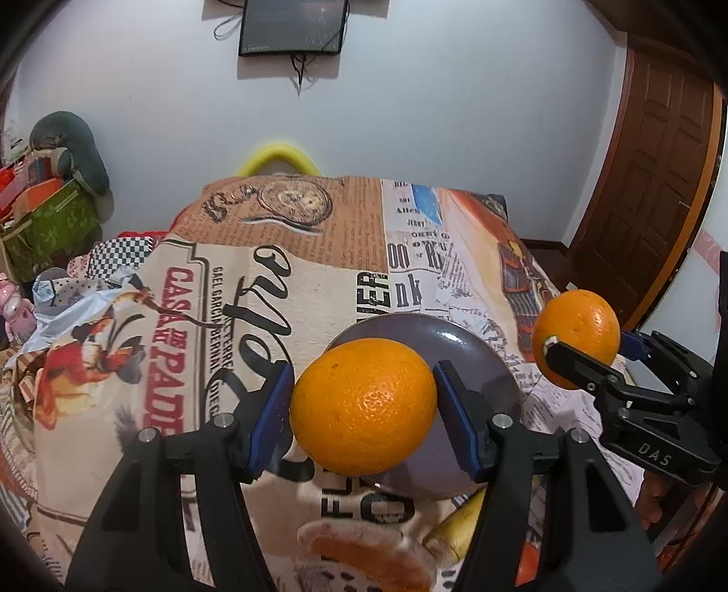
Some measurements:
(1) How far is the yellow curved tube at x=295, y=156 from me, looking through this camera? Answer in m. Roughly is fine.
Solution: 1.06m.
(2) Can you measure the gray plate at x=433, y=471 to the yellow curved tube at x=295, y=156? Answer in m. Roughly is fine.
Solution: 1.19m.
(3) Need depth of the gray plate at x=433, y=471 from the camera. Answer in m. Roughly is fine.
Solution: 0.18m.
